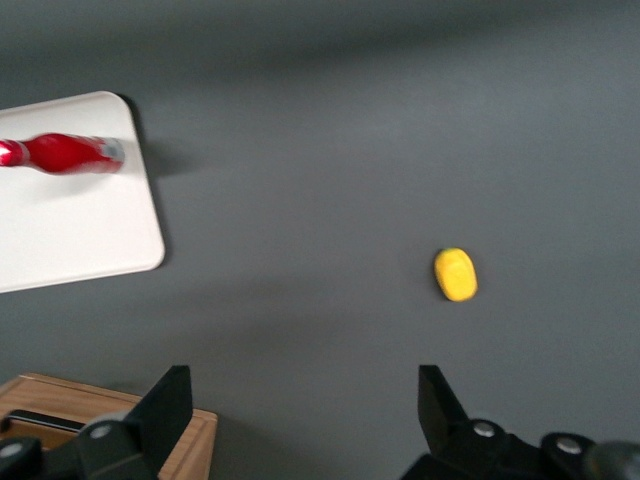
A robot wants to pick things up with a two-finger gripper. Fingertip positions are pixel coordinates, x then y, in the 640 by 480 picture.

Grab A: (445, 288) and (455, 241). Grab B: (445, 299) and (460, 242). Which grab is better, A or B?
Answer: B

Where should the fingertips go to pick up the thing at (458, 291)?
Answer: [[429, 280], [476, 264]]

